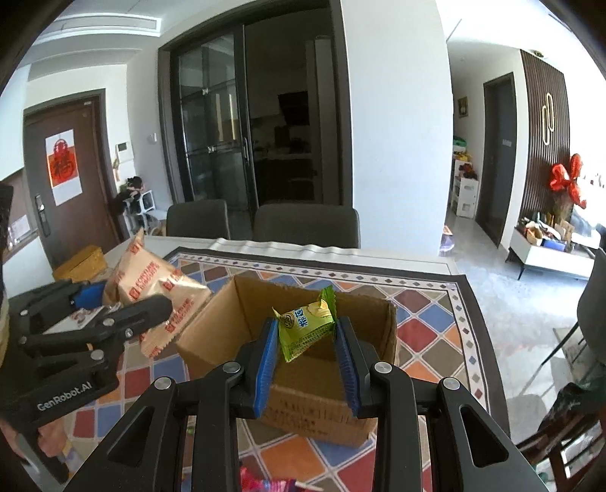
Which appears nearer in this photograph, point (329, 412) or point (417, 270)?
point (329, 412)

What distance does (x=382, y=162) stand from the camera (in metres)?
1.208

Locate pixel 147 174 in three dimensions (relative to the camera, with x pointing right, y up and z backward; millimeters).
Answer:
(-1515, 826, -1742)

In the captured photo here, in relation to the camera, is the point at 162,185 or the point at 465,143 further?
the point at 465,143

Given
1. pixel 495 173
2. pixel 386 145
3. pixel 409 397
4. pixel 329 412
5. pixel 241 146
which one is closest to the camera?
pixel 409 397

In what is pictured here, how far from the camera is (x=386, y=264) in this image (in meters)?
0.617

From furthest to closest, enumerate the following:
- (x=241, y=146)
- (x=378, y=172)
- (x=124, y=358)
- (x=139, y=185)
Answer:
(x=139, y=185)
(x=241, y=146)
(x=378, y=172)
(x=124, y=358)

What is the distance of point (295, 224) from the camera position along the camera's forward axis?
772 millimetres

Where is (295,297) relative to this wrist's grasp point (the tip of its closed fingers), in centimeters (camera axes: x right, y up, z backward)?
(-1.6, -1.3, -18.2)

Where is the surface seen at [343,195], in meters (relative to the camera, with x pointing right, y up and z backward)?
(0.227, 0.400, -1.385)

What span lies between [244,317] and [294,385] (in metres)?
0.137

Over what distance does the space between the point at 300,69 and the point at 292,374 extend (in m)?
1.849

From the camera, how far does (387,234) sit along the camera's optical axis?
1.420 meters

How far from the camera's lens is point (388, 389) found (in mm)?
64

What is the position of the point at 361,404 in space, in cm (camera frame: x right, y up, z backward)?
(1.7, -4.5, -6.2)

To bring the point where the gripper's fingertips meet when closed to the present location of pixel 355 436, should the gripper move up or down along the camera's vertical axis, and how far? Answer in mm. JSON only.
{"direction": "down", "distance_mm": 153}

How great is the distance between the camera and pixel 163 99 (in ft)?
4.378

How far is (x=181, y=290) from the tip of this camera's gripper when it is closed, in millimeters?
86

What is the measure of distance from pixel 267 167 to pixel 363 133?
3.328 feet

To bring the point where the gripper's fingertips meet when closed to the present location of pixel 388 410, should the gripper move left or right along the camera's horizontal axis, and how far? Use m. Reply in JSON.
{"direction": "right", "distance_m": 0.023}

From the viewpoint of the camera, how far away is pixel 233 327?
34.2cm

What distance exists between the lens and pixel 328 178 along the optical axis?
1.540 m

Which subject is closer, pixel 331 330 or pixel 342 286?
pixel 331 330

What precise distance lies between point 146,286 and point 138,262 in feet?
0.056

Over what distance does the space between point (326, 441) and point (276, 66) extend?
6.598 ft

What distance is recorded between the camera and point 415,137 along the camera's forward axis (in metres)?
1.075

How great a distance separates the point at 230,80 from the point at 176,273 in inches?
70.14
